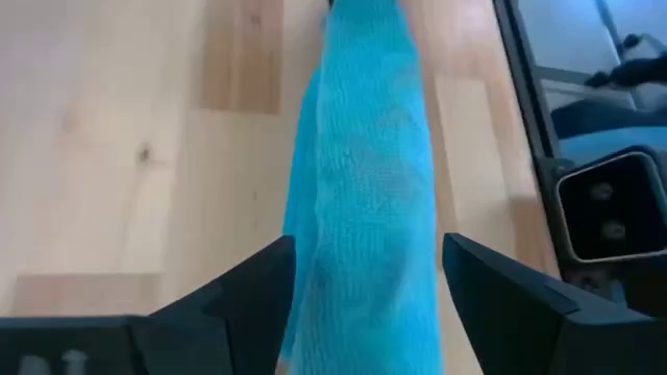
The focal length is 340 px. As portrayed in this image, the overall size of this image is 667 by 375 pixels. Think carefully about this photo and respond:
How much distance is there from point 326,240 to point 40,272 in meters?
0.111

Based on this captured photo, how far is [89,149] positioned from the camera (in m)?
0.146

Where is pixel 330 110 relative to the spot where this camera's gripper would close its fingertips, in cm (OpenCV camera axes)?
(-1.2, -4.9, 1.8)

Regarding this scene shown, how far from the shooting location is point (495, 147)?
0.659 feet

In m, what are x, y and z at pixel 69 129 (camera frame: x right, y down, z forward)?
(-0.117, -0.027, 0.147)

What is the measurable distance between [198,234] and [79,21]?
0.410 feet

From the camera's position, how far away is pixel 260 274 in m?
0.077

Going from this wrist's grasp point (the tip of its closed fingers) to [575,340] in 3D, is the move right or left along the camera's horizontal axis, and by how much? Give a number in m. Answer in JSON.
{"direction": "right", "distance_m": 0.029}

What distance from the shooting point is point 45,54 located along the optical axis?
15.6cm

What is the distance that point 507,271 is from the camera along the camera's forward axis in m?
0.077

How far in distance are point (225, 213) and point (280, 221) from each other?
25 mm

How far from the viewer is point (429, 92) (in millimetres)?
203

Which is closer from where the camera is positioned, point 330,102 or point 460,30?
point 330,102

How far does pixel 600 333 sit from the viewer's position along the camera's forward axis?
5.0 centimetres

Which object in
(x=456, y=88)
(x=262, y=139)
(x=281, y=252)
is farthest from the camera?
(x=456, y=88)

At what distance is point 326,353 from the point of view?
0.329 feet

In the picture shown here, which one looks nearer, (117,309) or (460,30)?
(117,309)

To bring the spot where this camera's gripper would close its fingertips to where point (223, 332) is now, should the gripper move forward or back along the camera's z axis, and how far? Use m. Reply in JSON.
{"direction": "back", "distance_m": 0.053}

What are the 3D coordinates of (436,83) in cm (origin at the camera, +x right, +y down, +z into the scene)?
(6.1, -6.6, 20.7)

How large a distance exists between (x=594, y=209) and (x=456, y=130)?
0.260 ft

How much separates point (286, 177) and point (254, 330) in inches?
3.92

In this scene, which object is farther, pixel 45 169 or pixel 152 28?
pixel 152 28

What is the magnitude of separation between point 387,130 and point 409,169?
0.017m

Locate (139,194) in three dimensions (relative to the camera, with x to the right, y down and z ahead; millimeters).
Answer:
(-85, 1, 145)

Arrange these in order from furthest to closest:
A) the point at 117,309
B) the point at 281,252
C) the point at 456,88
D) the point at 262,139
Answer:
the point at 456,88, the point at 262,139, the point at 117,309, the point at 281,252

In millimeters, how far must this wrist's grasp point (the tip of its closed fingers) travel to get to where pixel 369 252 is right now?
2

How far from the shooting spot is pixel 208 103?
16.7 cm
